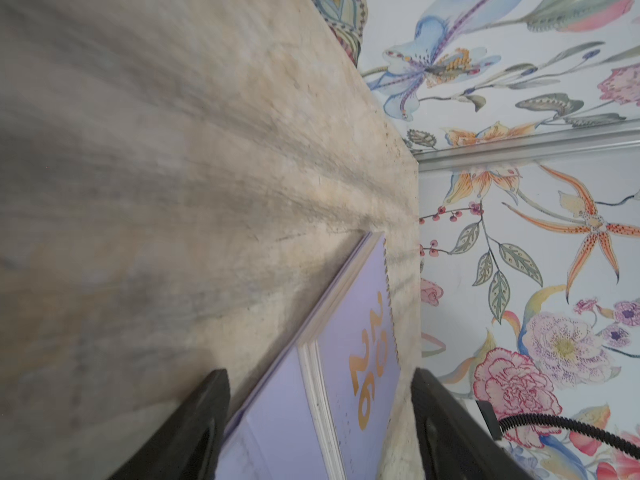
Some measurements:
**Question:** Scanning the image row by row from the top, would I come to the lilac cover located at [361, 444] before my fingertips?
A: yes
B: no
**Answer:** B

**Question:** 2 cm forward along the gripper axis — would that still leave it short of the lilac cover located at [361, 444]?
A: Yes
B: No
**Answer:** A

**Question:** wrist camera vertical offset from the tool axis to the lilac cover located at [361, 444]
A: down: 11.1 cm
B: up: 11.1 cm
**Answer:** A

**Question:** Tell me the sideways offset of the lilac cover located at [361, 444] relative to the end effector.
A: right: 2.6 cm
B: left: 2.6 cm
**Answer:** A

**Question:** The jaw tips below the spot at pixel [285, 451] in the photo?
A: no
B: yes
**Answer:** A

